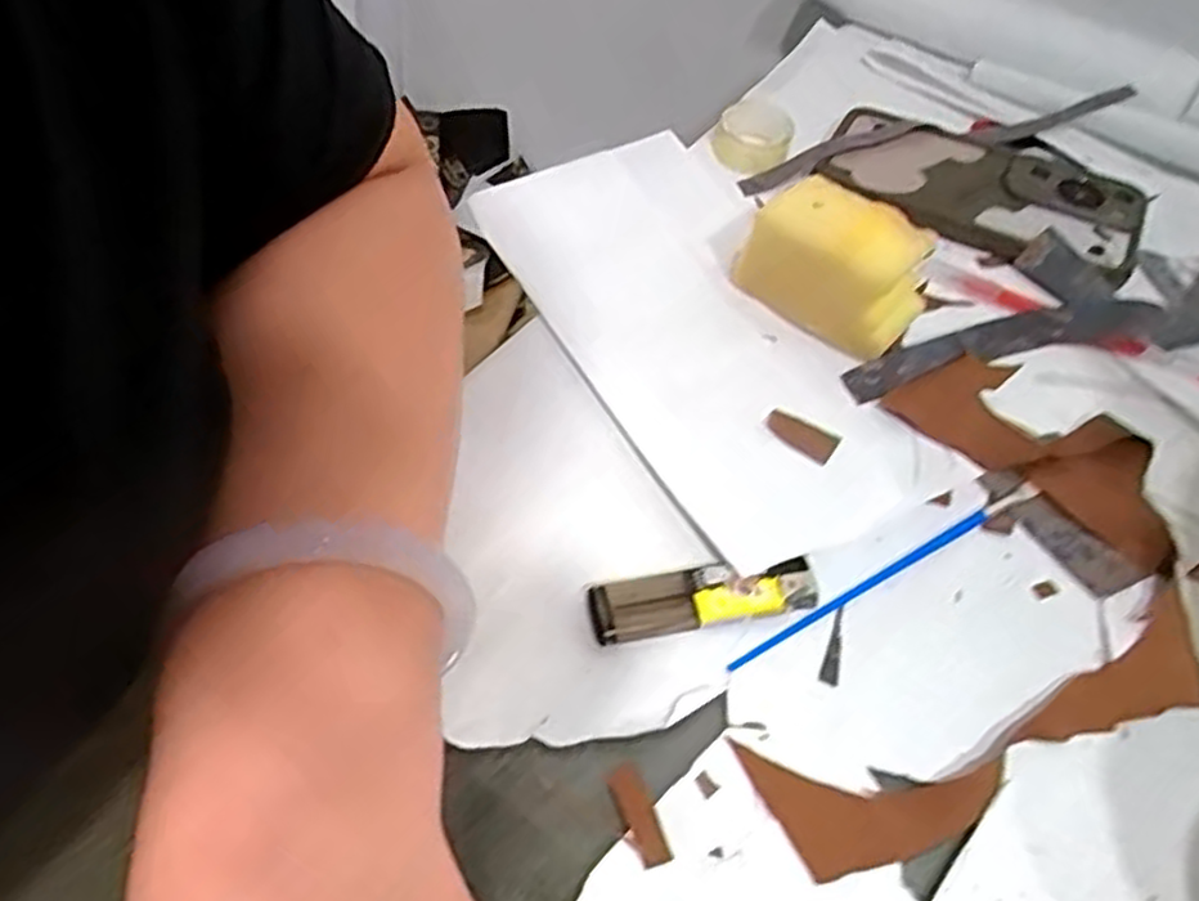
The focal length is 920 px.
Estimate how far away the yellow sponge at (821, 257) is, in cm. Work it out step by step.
Opposite edges: (755, 214), (923, 310)
Actual span parallel to the image plane ≈ 8.6 cm
Span in pixels = √((923 − 755)² + (310 − 214)²) = 193 px
Distance from the camera = focal length × actual span ÷ span in pixels = 920 × 8.6 ÷ 193 = 41.0 cm
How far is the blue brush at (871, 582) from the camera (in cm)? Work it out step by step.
Opposite edges: (727, 664), (1032, 488)
Actual span parallel to the image plane ≈ 13.1 cm
Span in pixels = √((1032 − 727)² + (664 − 488)²) = 352 px
Distance from the camera = focal length × actual span ÷ span in pixels = 920 × 13.1 ÷ 352 = 34.2 cm
